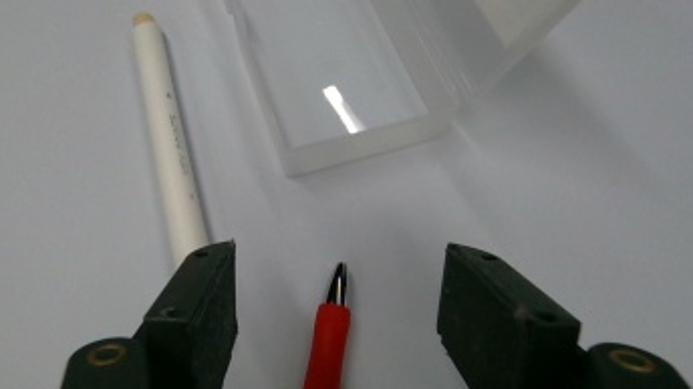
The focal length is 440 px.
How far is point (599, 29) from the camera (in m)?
0.205
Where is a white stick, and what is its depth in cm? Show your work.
Location: (188, 234)
Endpoints: (151, 141), (183, 134)
Span in the image = √((183 − 151)² + (141 − 134)²) = 33 px
Actual span ≈ 1.2 cm
Depth = focal length × actual span / span in the image = 440 × 1.2 / 33 = 16.0 cm
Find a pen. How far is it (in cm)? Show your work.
Location: (321, 387)
Endpoints: (306, 371), (338, 377)
Span in the image = √((338 − 306)² + (377 − 371)²) = 33 px
Actual span ≈ 1.0 cm
Depth = focal length × actual span / span in the image = 440 × 1.0 / 33 = 13.3 cm
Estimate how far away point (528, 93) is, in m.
0.191
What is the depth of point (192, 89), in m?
0.189
